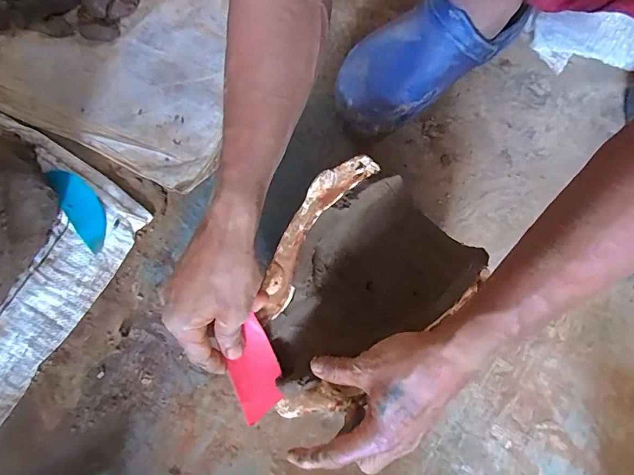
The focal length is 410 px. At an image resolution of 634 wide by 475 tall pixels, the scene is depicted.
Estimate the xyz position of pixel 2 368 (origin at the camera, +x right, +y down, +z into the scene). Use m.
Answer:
(-0.334, 0.140, 0.440)

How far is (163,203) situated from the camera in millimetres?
482

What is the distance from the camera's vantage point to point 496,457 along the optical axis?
41.4 centimetres

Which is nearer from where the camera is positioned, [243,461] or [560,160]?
[243,461]

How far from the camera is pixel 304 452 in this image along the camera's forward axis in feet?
1.10

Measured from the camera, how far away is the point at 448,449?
0.42m

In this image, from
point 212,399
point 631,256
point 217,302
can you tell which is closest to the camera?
point 631,256

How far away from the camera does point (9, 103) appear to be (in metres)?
0.51

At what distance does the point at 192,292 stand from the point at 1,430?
11.80 inches

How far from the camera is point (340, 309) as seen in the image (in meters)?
0.43

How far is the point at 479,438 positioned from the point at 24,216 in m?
0.51

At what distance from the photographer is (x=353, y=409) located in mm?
363

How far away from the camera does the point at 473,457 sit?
1.365 ft

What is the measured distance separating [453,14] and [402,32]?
0.06 meters

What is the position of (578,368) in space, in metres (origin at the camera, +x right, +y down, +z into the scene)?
(0.279, 0.140, 0.435)

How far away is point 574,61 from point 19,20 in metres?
0.69

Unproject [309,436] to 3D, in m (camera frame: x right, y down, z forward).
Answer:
(-0.008, 0.208, 0.428)

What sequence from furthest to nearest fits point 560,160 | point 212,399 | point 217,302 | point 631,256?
point 560,160 → point 212,399 → point 217,302 → point 631,256

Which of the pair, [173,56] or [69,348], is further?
[173,56]

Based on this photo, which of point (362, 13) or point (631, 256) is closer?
point (631, 256)

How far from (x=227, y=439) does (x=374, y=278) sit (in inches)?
8.87

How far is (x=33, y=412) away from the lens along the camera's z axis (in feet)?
1.43

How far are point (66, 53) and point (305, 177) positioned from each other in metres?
0.34
